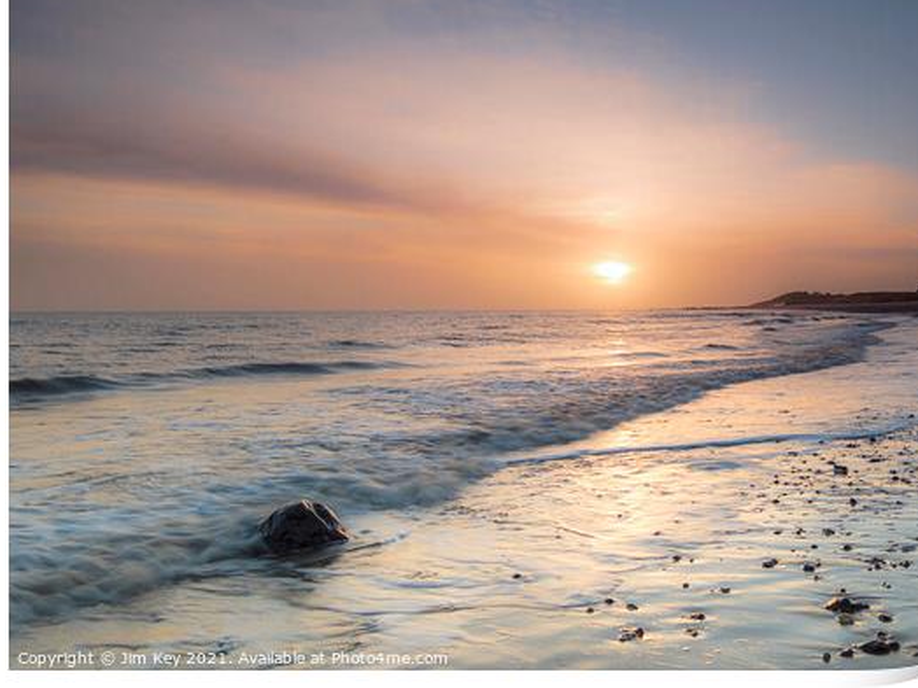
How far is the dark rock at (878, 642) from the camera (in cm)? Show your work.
Opposite edges: (857, 646), (901, 646)
Physical span: about 18.5 cm
Span in the image = 901 - 857 = 44 px
Focal length: about 740 px
Distance from the camera = focal length * physical span / span in the image = 740 * 18.5 / 44 = 311.1 cm
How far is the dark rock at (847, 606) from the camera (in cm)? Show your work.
Opposite edges: (824, 605), (870, 607)
Physical span: about 21.1 cm
Span in the image = sqrt((870 - 824)^2 + (607 - 605)^2) = 46 px
Distance from the camera = focal length * physical span / span in the image = 740 * 21.1 / 46 = 339.4 cm
